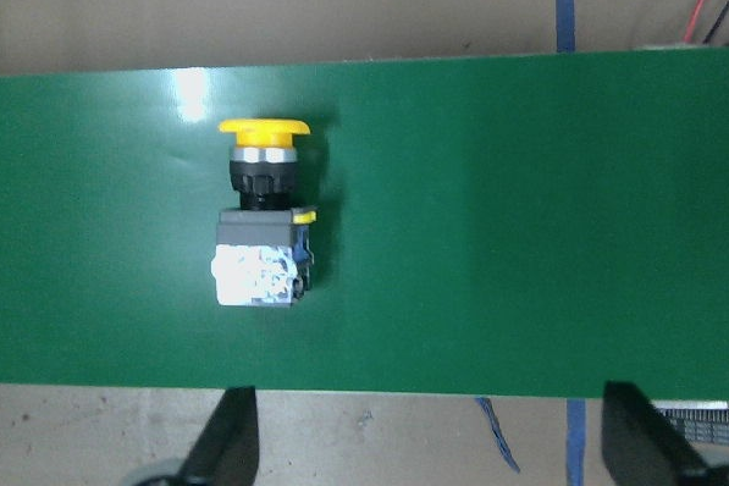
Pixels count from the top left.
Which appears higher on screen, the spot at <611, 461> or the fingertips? In the frame, the fingertips appear higher than the spot at <611, 461>.
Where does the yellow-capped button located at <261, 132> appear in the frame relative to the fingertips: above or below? The yellow-capped button located at <261, 132> appears above the fingertips in the frame.
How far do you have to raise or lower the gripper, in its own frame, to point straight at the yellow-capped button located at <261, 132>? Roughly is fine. Move 3 in up.
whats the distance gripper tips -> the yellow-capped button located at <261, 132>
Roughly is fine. Something like 5 in.
